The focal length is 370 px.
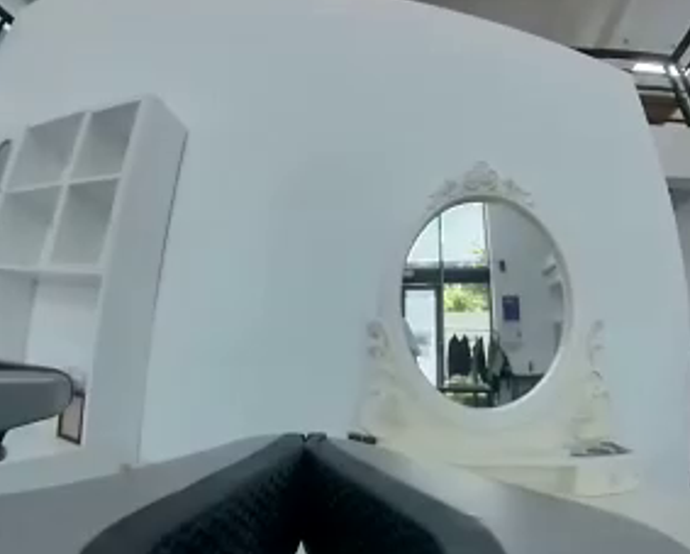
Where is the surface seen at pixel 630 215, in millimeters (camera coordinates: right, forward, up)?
(846, 948, 164)

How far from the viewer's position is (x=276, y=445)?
0.104m

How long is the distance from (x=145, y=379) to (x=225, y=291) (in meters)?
0.404

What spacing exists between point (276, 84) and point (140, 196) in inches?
25.69

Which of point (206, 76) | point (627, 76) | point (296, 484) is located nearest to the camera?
point (296, 484)

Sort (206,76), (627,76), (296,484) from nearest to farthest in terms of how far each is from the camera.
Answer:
(296,484)
(627,76)
(206,76)

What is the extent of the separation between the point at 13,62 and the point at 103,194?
2085 millimetres

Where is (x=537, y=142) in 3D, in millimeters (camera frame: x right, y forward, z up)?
(603, 1039, 404)

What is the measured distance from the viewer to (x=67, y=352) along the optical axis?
1.146 metres

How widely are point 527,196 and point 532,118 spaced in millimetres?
309

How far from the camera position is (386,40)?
3.988 ft

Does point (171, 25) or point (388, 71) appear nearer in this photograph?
point (388, 71)

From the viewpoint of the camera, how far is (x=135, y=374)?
3.392ft

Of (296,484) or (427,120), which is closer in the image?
(296,484)

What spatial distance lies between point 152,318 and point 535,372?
1161 millimetres

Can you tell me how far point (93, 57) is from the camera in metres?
1.506

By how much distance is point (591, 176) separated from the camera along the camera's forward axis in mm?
991

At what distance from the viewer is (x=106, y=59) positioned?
4.843 feet

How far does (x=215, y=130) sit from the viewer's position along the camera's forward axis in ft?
4.099

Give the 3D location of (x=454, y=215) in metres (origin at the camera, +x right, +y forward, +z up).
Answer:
(0.318, 1.040, 0.173)

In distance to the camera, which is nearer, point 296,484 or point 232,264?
point 296,484

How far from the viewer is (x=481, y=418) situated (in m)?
0.877

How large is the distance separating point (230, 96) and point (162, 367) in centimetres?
102.4
